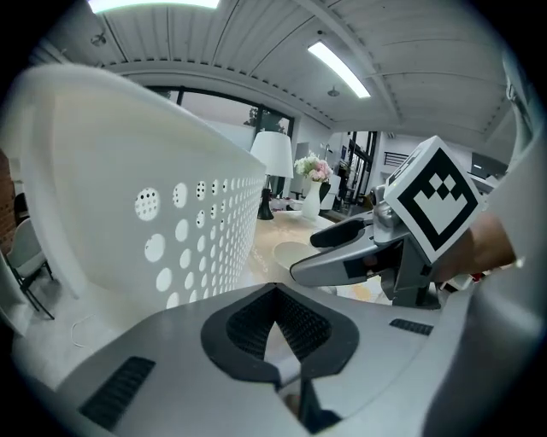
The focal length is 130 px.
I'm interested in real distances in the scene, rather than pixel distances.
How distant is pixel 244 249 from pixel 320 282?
0.155m

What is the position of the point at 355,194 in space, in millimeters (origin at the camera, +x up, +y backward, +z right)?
(1272, -5533, 3917)

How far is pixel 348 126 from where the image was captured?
2.722 m

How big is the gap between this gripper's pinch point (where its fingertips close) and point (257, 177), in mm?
162

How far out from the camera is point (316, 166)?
23.87 inches

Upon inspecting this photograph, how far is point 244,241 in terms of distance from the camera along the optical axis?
0.713 ft

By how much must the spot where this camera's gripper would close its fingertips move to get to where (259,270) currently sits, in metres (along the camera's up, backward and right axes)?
(-0.056, -0.164, -0.040)

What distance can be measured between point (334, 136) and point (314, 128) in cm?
91.6

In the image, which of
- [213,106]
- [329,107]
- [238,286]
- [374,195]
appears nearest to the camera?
[374,195]

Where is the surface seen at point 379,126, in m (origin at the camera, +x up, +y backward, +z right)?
(2.178, -2.091, 2.444)

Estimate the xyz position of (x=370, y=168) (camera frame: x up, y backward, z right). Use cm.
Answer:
(273.6, -559.1, 504.3)

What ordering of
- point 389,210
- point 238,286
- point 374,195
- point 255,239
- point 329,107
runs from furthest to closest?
point 329,107 → point 255,239 → point 238,286 → point 374,195 → point 389,210

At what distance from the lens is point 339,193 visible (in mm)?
4077

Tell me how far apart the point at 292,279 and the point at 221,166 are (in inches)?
5.37

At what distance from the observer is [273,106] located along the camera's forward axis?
2340 mm

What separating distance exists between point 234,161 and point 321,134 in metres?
3.955

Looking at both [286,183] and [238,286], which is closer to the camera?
[238,286]

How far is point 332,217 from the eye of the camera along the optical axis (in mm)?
3350

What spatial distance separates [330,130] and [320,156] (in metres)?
1.294

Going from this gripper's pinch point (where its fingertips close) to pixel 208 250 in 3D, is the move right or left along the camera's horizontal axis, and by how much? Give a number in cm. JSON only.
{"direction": "left", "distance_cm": 5.5}

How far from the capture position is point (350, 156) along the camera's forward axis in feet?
13.654

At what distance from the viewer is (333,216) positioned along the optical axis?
11.126 feet

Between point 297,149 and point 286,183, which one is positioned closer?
point 297,149

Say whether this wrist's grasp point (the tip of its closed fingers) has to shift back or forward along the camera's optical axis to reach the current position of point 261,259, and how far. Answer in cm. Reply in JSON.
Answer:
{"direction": "forward", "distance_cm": 20.3}

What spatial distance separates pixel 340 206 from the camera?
13.176 ft

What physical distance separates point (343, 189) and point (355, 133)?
8.879 feet

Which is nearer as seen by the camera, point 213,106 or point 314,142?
point 213,106
